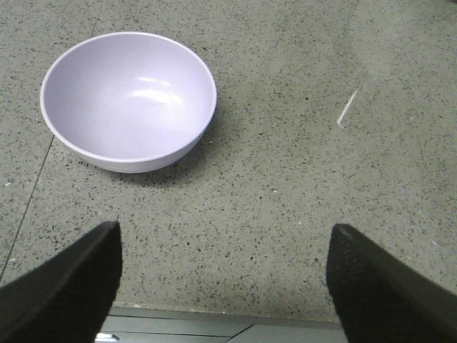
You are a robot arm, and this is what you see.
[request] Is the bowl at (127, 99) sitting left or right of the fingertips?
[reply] left
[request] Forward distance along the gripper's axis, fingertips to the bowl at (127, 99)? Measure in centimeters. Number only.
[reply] 22.4
